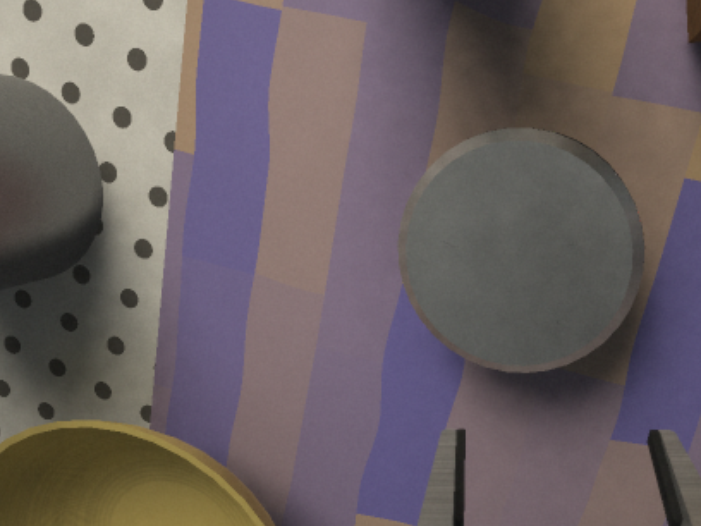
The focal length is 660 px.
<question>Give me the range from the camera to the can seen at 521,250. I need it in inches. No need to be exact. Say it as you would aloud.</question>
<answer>nine inches</answer>
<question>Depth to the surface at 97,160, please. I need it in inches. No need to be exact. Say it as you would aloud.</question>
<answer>twelve inches</answer>
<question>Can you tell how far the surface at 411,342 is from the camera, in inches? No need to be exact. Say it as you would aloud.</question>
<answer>eleven inches</answer>
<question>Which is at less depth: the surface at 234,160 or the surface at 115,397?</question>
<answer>the surface at 234,160</answer>
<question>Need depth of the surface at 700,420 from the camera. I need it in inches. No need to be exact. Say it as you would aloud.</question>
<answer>nine inches</answer>
